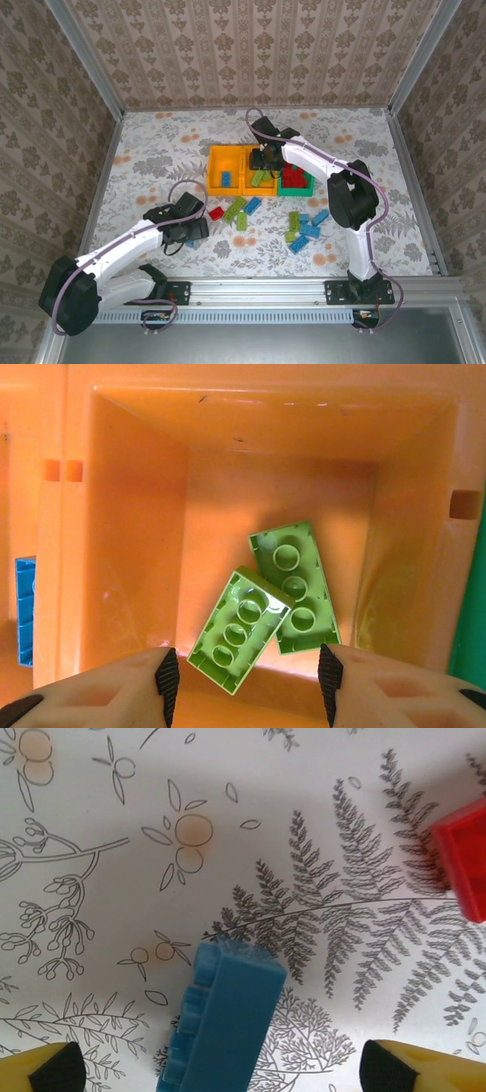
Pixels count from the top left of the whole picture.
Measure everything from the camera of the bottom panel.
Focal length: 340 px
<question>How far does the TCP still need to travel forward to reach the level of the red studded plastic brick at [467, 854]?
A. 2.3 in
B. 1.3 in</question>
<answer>B</answer>
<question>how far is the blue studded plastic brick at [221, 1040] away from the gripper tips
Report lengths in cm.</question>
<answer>0.4 cm</answer>
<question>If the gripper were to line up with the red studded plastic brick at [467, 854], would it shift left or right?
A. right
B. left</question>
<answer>A</answer>
